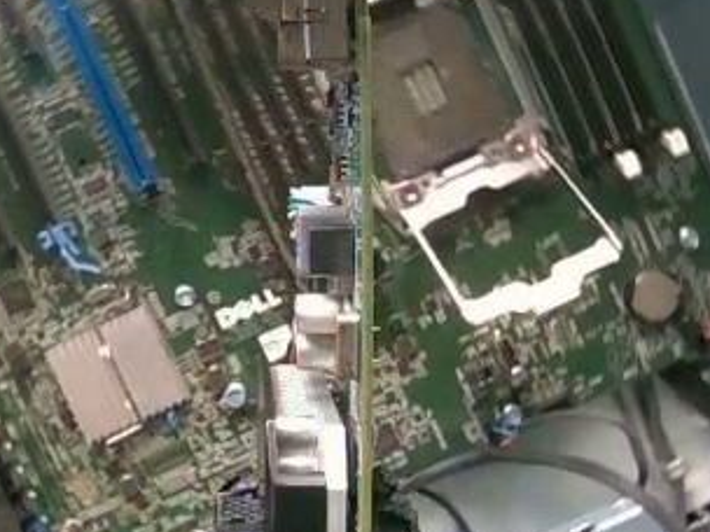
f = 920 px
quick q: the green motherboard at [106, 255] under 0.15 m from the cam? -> No
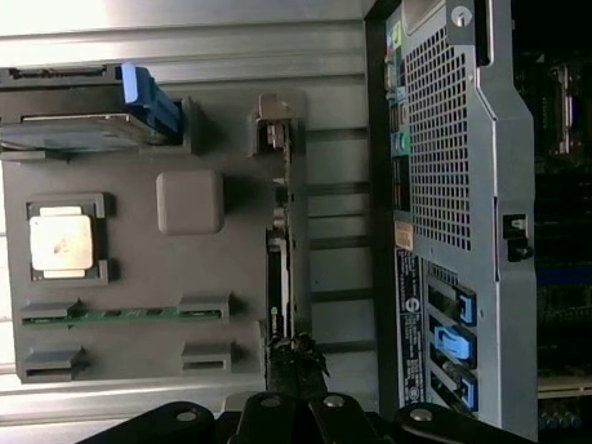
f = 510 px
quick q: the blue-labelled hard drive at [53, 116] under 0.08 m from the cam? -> No
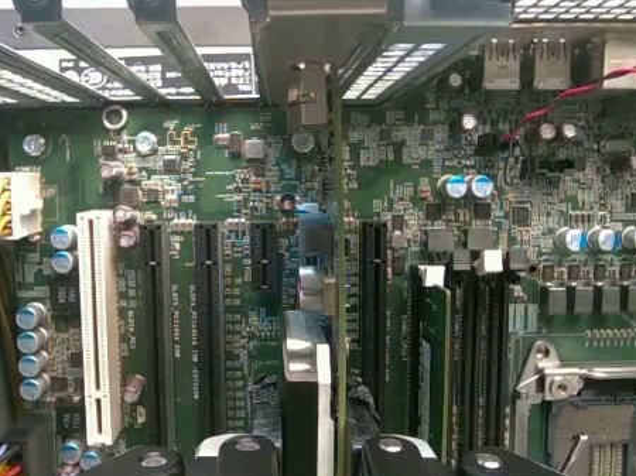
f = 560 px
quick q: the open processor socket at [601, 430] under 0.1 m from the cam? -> No
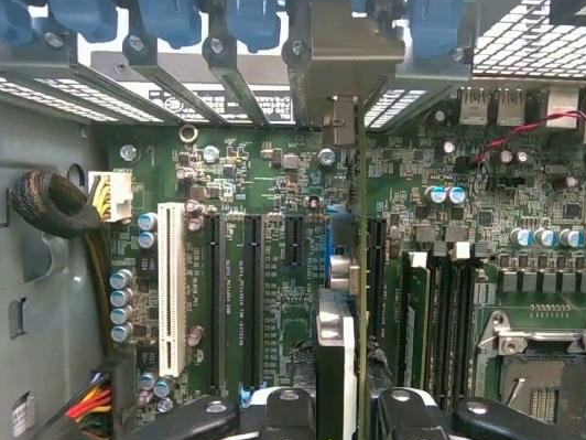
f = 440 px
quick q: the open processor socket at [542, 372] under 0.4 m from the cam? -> Yes
